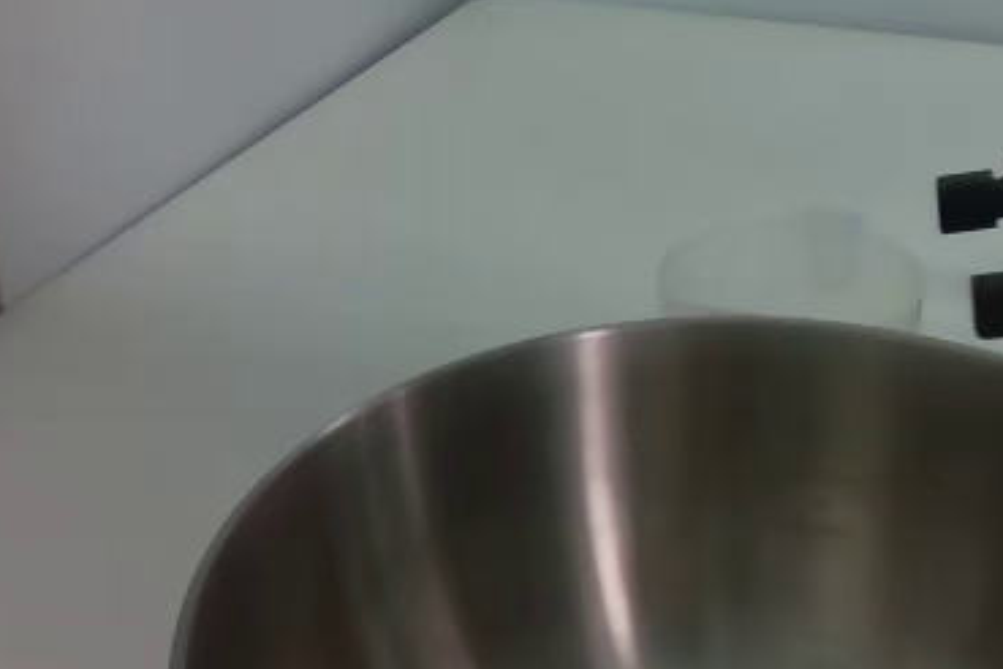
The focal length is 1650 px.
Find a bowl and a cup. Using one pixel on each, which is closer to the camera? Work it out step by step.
Bowl: at (765, 615), depth ≈ 40.8 cm
Cup: at (792, 276), depth ≈ 60.7 cm
Compare the depths: 40.8 < 60.7
Answer: bowl
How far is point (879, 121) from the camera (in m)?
0.736
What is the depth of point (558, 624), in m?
0.401
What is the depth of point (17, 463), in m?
0.524
